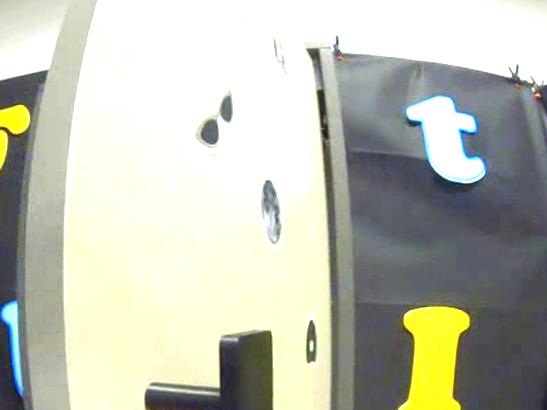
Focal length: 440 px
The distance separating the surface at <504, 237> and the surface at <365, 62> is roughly 62.6cm.
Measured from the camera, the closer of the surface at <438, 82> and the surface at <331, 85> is the surface at <331, 85>.
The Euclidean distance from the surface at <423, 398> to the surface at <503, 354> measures 23.9cm.
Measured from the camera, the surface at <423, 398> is 86.9cm away.
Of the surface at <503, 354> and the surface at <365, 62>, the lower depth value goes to the surface at <503, 354>.
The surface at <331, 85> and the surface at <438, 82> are 79.0cm apart.
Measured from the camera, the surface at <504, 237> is 100.1cm away.
